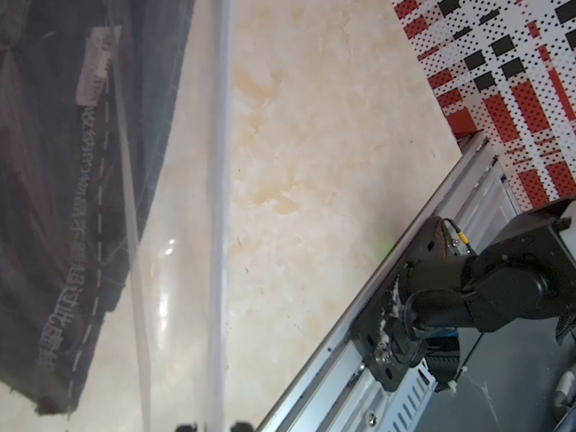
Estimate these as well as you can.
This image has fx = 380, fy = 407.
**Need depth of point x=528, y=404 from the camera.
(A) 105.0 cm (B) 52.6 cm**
(B) 52.6 cm

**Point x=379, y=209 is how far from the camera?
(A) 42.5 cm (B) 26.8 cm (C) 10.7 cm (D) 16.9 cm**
(A) 42.5 cm

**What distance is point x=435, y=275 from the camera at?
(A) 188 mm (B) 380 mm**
(B) 380 mm

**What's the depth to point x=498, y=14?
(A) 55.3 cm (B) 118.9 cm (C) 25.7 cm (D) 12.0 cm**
(A) 55.3 cm

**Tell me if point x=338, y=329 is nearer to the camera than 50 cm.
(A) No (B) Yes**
(B) Yes

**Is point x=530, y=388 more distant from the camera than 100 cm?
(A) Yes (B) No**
(B) No

